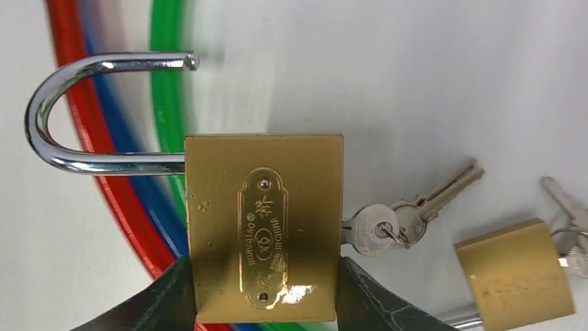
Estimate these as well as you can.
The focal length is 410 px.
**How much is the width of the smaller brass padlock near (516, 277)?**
My estimate is 0.032 m.

